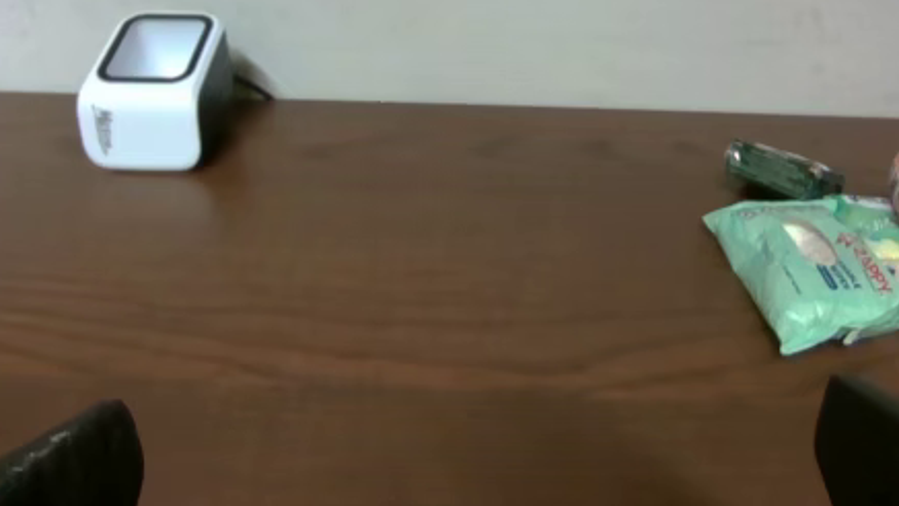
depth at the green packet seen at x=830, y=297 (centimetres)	34.3
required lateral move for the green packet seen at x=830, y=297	right
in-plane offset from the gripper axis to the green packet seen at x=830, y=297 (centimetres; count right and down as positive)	(18.9, 11.5)
